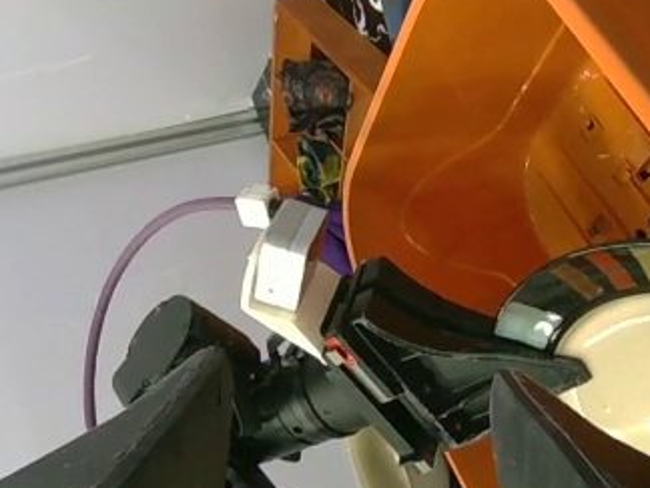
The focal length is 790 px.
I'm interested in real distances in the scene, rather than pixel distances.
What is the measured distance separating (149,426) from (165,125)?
3.356 feet

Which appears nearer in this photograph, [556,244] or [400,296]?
[400,296]

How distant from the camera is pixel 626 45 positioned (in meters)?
0.295

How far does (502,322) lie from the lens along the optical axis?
0.395 meters

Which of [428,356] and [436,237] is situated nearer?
[428,356]

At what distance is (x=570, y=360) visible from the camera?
1.281 ft

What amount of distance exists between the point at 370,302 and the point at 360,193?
141 mm

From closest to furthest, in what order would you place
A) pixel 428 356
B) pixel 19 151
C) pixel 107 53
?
pixel 428 356
pixel 107 53
pixel 19 151

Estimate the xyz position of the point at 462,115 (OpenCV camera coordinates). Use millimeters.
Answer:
(87, -81, 497)

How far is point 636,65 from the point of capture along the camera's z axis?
28.8 cm

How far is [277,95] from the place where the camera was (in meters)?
0.907

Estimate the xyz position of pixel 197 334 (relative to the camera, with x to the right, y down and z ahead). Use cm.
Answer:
(-6.7, 4.8, 41.6)

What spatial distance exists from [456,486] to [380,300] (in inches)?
20.83

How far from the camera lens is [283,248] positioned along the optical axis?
37.6 centimetres

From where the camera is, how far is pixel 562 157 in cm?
53.6

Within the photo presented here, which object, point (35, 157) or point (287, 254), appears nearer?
point (287, 254)

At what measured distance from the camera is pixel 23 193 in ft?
3.361

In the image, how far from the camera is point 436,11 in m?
0.394

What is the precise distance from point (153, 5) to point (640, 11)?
58.9cm

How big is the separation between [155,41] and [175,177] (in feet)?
0.850

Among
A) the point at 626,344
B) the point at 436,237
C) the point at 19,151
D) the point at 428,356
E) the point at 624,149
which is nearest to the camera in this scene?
the point at 626,344

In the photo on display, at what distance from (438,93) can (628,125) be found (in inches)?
4.82

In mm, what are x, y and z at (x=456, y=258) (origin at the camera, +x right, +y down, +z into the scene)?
(93, 10, 553)
